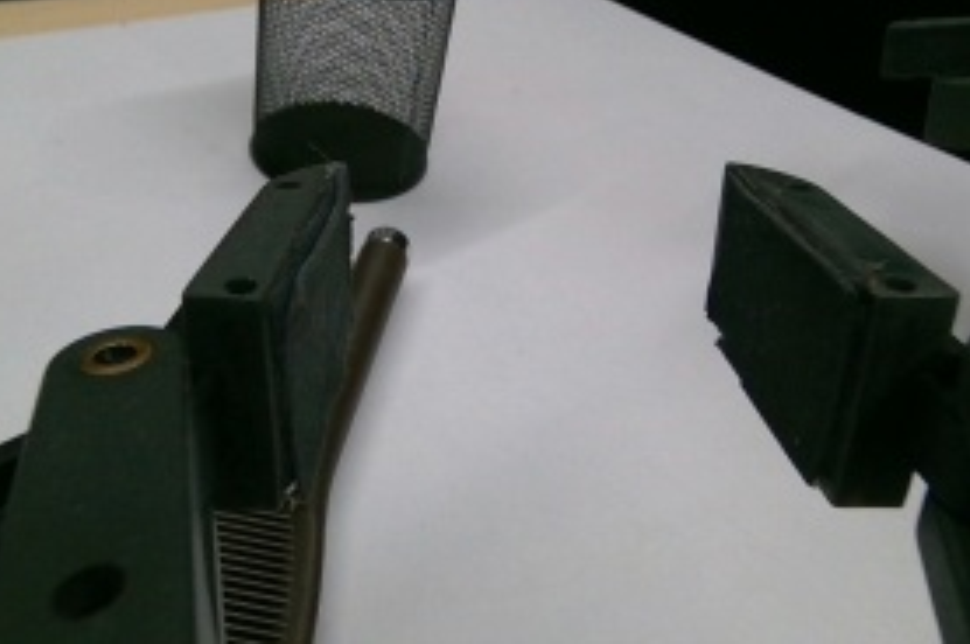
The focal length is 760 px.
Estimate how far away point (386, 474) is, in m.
0.225
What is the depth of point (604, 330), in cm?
29.9
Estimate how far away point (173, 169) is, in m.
0.328
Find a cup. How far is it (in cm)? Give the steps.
Position in the image: (365, 26)
Opposite edges: (261, 33), (438, 76)
Apparent size = √((438 − 261)² + (76 − 33)²) = 182 px
True size ≈ 7.3 cm
Distance = focal length × true size / apparent size = 760 × 7.3 / 182 = 30.5 cm
